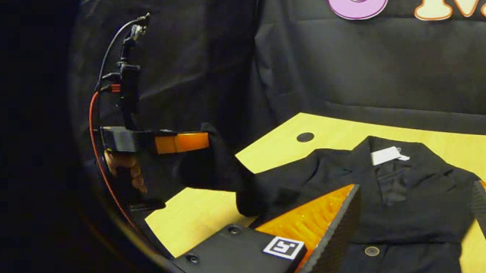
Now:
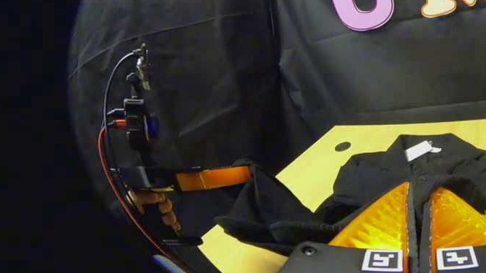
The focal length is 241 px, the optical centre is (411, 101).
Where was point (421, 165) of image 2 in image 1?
[386, 172]
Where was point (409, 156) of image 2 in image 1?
[375, 160]
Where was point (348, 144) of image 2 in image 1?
[311, 136]
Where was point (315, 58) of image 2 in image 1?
[293, 39]
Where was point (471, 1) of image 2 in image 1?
[467, 12]
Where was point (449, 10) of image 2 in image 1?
[443, 16]
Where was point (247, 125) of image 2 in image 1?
[210, 98]
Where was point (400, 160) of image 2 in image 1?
[365, 162]
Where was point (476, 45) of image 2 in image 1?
[461, 56]
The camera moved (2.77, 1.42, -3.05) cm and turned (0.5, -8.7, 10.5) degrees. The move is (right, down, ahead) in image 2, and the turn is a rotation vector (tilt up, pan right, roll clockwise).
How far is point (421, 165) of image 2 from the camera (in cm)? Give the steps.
Match in image 1: (386, 172)
Lens distortion: too large to triangulate
Estimated depth ~ 54.9 cm
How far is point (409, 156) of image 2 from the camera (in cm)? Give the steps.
Match in image 1: (375, 160)
Lens distortion: too large to triangulate
Estimated depth ~ 59.0 cm
